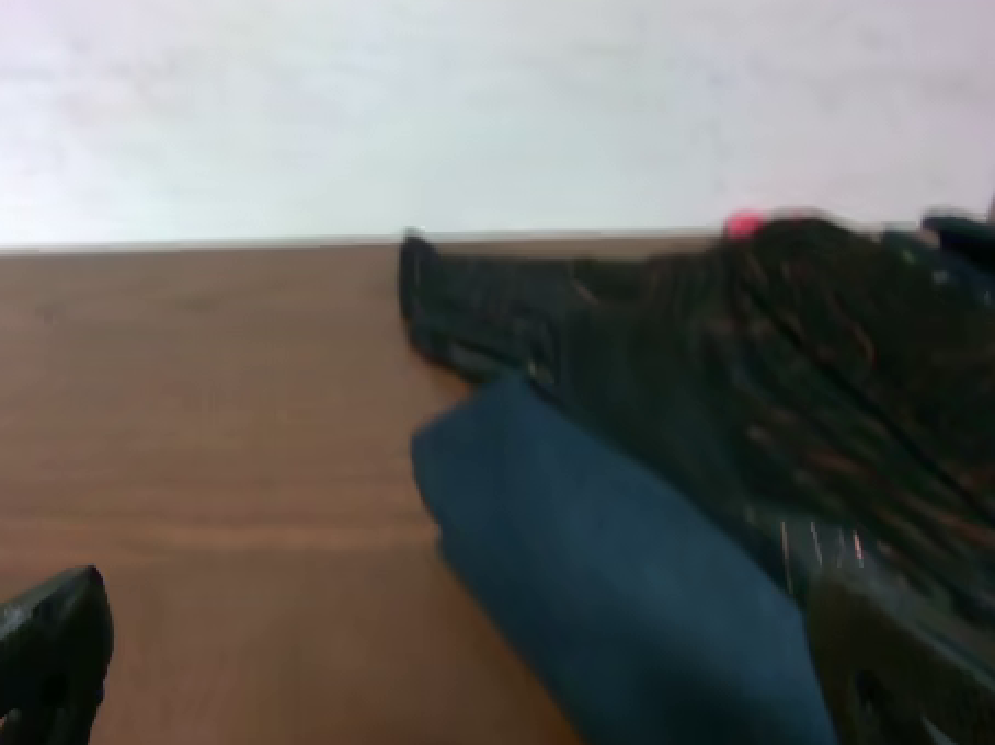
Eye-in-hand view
[INFO] lateral move to align with the cloth at [866, 421]: 0.20 meters to the right
[INFO] fingertip-to-navy garment at [632, 603] lateral offset: 0.06 meters to the right
[INFO] gripper advance to level with the cloth at [866, 421]: 0.24 meters
[INFO] approach-axis distance from fingertips to the navy garment at [632, 603]: 0.12 meters
